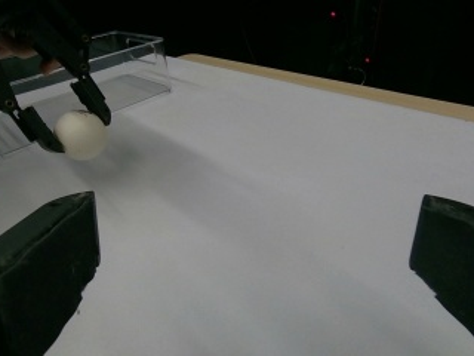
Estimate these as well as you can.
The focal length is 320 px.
**Question:** Which image half, left or right, should the arm drop a lid in so it is on the other side from the white ball?
A: left
B: right
**Answer:** B

**Question:** Would the white ball survive a crop that discards the left half of the image?
A: no
B: yes
**Answer:** A

